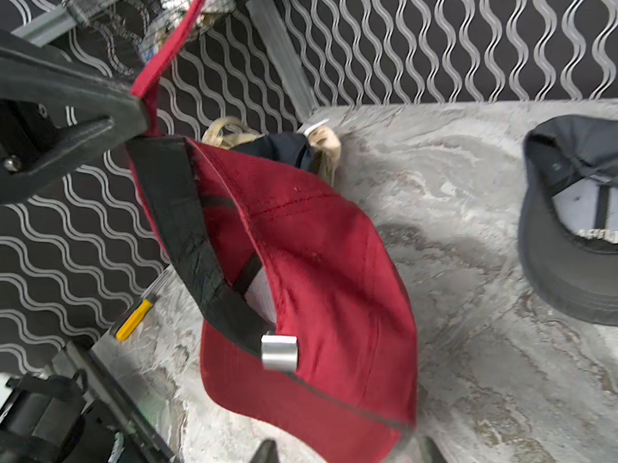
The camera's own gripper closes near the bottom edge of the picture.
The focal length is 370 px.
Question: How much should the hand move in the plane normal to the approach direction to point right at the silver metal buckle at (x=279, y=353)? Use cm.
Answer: Left 4.6 centimeters and down 7.4 centimeters.

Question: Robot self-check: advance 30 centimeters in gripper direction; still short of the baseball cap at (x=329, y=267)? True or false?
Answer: False.

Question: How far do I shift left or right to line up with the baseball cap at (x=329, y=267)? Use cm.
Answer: Left 1.6 centimeters.

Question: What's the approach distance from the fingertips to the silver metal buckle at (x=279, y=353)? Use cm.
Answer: Approx. 12.1 centimeters.

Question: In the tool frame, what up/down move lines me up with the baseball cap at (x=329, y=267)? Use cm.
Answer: Down 3.9 centimeters.

